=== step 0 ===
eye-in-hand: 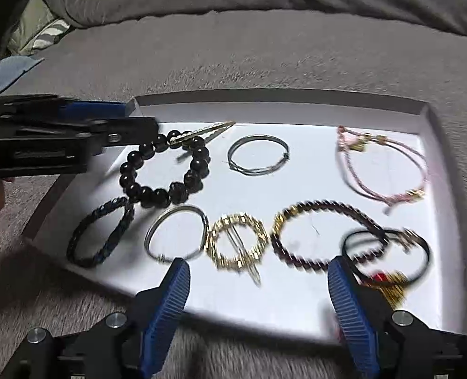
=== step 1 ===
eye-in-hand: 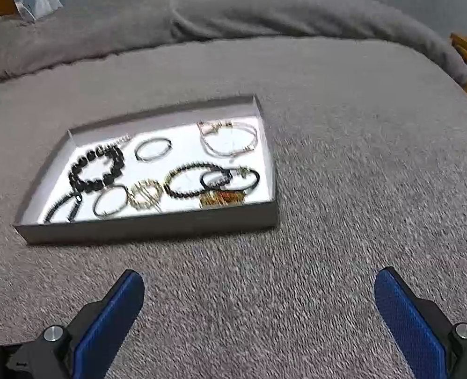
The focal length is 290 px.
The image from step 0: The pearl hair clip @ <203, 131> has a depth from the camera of 10.5 inches.
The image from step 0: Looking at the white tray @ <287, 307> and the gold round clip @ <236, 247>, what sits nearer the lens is the white tray.
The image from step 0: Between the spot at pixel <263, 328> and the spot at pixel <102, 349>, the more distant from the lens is the spot at pixel <263, 328>.
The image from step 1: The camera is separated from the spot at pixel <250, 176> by 12.0 inches.
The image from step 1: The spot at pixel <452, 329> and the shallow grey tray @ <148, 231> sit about 9.6 inches from each other.
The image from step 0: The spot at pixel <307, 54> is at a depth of 14.2 inches.
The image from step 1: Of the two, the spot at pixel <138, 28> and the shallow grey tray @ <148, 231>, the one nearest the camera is the shallow grey tray @ <148, 231>.
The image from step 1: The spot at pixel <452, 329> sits 2.3 inches from the camera.
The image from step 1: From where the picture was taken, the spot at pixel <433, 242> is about 8.5 inches away.
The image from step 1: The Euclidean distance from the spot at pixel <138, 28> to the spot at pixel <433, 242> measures 33.6 inches.
